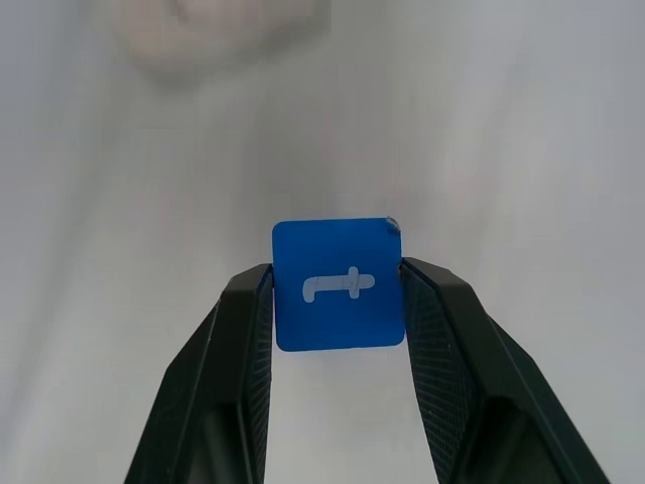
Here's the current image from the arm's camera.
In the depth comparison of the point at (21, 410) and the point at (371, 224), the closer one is the point at (371, 224).
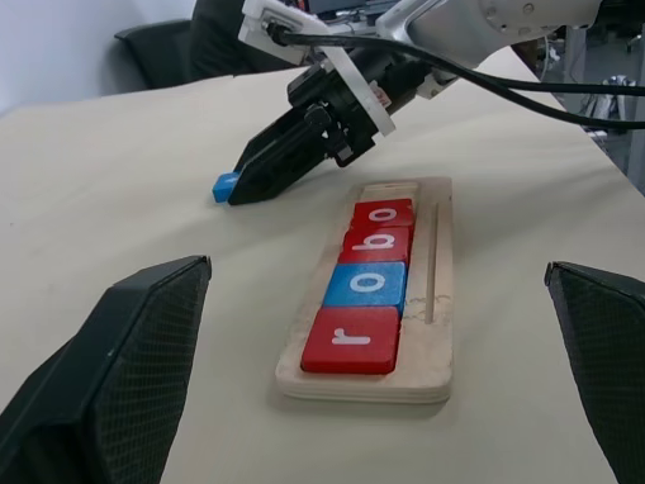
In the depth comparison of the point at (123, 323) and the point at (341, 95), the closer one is the point at (123, 323).
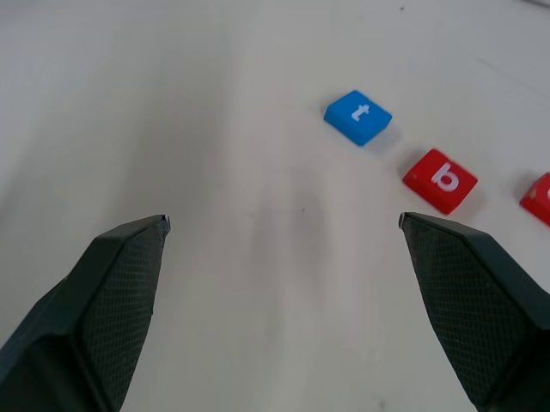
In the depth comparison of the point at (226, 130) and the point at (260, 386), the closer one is the point at (260, 386).
